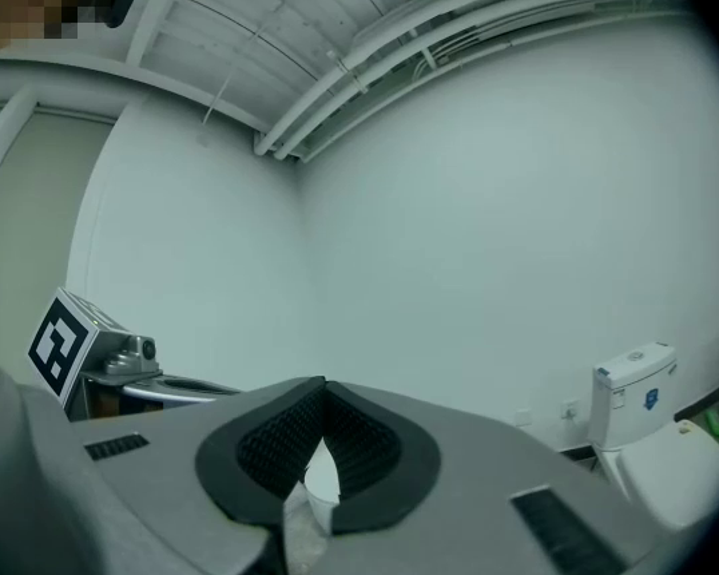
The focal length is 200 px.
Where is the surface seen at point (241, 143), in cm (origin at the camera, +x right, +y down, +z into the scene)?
(-81.9, -103.3, 109.8)

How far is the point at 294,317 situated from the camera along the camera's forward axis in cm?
121.6

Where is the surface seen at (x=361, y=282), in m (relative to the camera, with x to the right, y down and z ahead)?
(0.013, -0.028, 1.231)

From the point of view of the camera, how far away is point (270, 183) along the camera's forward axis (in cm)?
127.5

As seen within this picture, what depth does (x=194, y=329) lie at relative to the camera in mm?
715

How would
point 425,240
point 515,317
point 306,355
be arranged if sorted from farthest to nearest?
point 306,355 → point 425,240 → point 515,317

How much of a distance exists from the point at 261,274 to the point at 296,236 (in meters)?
0.443

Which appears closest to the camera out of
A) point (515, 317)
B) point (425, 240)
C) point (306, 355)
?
point (515, 317)

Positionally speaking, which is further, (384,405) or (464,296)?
(464,296)

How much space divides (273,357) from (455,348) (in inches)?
37.34

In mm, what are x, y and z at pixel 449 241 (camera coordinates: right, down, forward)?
(440, -220, 939)

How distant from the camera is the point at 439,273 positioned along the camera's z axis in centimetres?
97.2

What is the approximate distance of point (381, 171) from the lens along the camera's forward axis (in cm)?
112.7

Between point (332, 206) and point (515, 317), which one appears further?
point (332, 206)

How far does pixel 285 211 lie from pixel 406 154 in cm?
89.6

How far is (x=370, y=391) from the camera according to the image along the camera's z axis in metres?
0.096

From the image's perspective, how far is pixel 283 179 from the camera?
1.396 metres

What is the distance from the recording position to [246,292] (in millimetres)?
977

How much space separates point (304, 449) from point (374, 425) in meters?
0.042

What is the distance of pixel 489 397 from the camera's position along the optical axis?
0.820 meters

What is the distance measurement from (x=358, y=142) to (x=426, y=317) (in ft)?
3.967

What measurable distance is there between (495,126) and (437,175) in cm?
40.1
